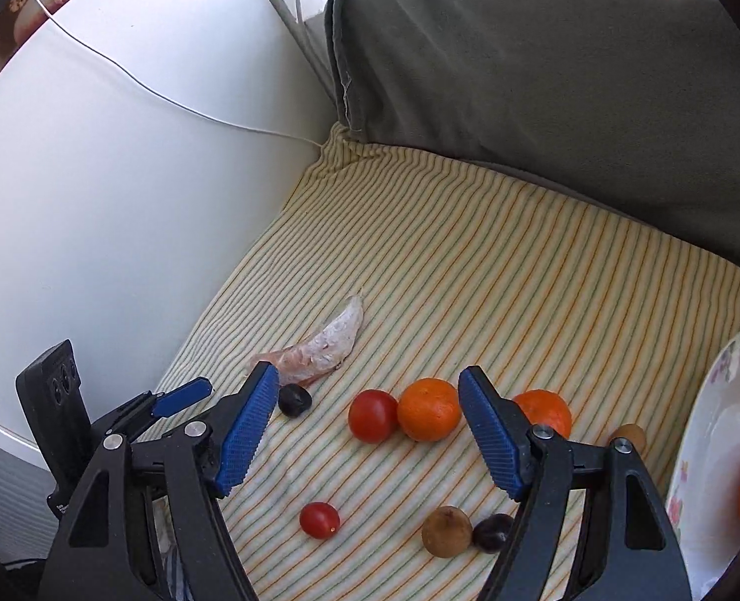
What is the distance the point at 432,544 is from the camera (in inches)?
4.47

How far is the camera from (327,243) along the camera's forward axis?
28.0 centimetres

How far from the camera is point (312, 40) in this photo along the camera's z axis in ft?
0.778

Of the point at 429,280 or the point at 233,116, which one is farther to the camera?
the point at 233,116

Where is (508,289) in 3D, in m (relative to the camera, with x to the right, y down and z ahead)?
(0.092, -0.007, 0.188)

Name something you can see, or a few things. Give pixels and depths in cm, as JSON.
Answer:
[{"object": "tomato", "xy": [373, 415], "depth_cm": 16.2}]

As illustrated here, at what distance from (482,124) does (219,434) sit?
268mm

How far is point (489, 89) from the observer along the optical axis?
0.171 m

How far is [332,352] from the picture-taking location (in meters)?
0.203

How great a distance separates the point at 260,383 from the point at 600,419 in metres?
0.173

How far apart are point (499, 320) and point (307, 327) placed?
0.143 m

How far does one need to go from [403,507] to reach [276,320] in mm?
181

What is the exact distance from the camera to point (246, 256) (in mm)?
310

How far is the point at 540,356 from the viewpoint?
16.0 centimetres

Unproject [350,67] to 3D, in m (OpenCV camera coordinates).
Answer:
(-0.017, -0.210, 0.217)

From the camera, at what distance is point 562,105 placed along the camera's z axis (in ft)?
0.458

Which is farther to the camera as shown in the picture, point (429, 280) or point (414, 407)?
point (429, 280)

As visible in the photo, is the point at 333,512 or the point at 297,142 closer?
the point at 333,512
